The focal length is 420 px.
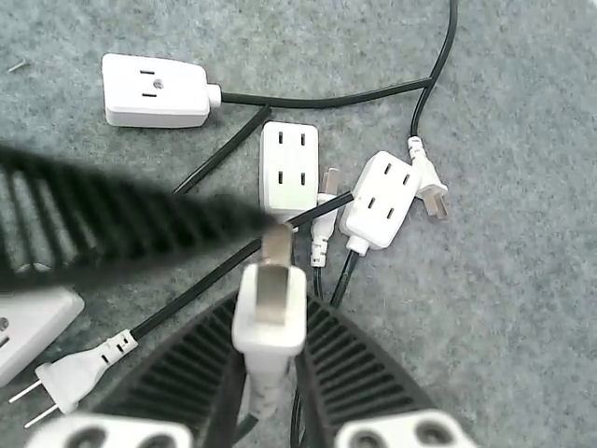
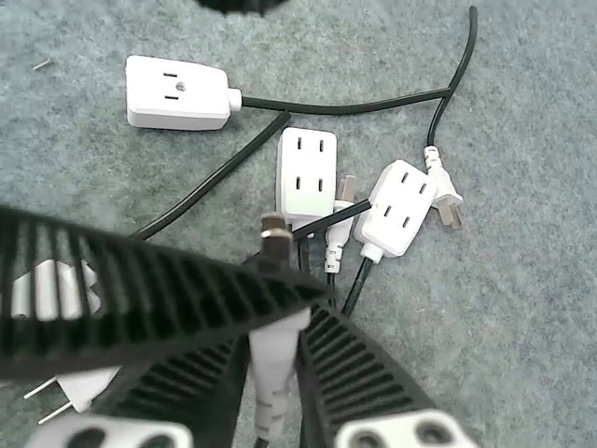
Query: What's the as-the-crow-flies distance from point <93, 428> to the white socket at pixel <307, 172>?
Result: 6.7 in
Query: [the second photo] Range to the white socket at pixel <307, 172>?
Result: 8.8 in
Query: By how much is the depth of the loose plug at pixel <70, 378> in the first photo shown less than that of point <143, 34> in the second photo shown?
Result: 2.1 in
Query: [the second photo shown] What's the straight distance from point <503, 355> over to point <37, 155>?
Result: 10.6 in
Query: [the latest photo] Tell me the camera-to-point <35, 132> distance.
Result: 8.1 in
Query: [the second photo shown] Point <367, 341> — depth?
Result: 4.0 in
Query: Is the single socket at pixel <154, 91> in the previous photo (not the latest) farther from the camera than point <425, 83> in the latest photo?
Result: Nope
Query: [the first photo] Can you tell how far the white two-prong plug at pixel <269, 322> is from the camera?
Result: 3.7 in
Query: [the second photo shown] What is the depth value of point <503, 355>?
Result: 9.6 in
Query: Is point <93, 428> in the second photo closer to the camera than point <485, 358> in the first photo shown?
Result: Yep
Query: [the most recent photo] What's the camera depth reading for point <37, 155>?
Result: 8.1 in
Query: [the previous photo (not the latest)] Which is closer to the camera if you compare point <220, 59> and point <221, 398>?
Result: Point <221, 398>
